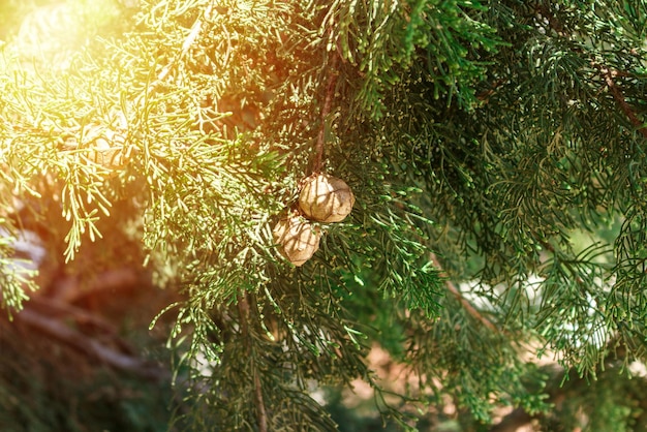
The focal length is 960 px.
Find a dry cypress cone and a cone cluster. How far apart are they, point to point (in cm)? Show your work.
Dry cypress cone: pixel (326, 198), depth ≈ 48.0 cm
Cone cluster: pixel (312, 209), depth ≈ 48.3 cm
Difference across the image ≈ 0.9 cm
Depth difference = 48.3 - 48.0 = 0.3 cm
Distance = √(difference across the image² + depth difference²) = √(0.9² + 0.3²) = 0.9 cm
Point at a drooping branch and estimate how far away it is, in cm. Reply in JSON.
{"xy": [326, 113], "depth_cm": 50.8}
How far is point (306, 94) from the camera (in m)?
0.52
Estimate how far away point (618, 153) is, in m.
0.50
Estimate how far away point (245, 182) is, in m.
0.48
